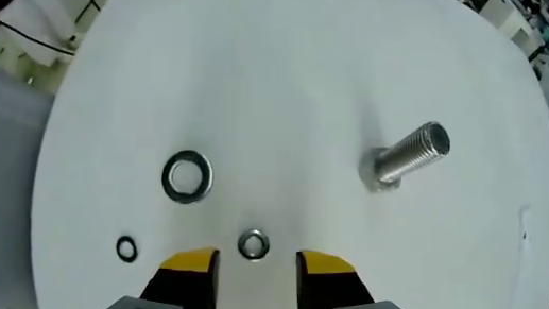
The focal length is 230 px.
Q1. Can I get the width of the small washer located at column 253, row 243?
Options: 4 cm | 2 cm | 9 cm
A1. 2 cm

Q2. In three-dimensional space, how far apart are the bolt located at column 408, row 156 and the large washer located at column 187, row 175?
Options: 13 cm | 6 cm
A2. 13 cm

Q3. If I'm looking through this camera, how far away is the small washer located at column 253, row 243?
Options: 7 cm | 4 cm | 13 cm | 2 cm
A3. 13 cm

